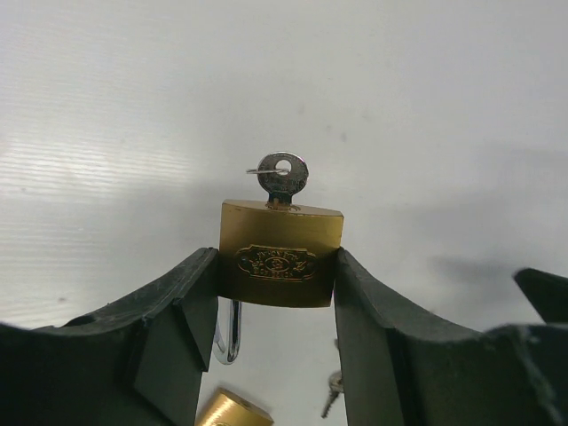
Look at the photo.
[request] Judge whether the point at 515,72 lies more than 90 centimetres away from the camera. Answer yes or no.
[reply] No
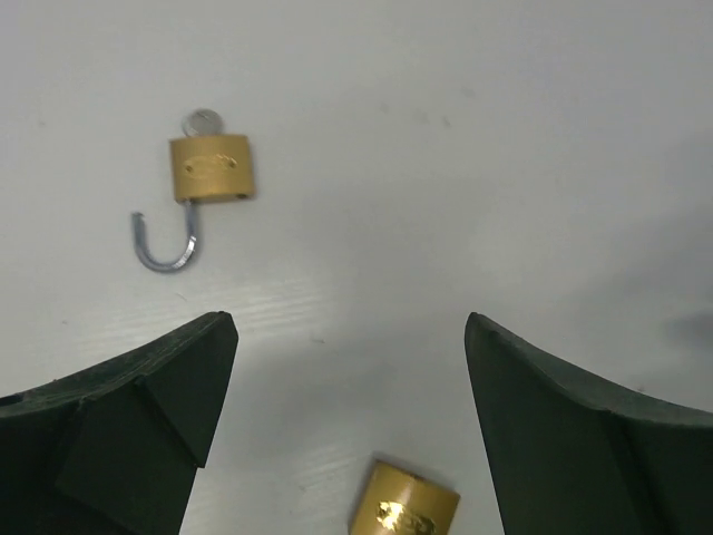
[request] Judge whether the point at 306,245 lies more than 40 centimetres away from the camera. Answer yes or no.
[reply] No
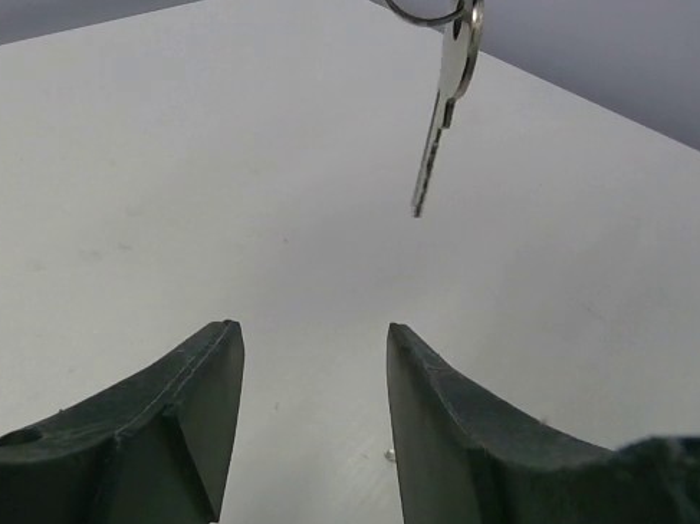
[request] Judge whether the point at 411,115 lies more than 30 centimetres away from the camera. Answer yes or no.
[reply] Yes
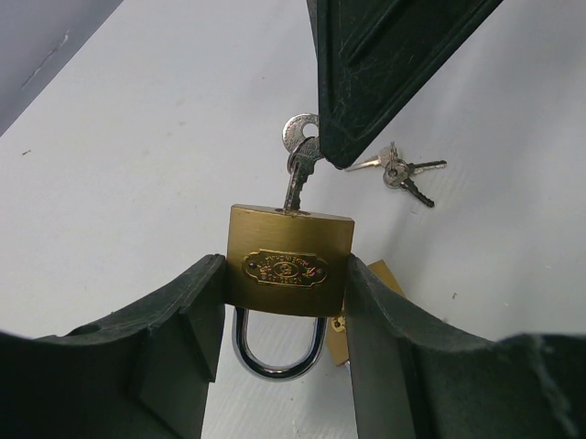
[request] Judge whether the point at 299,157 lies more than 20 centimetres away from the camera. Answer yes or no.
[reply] No
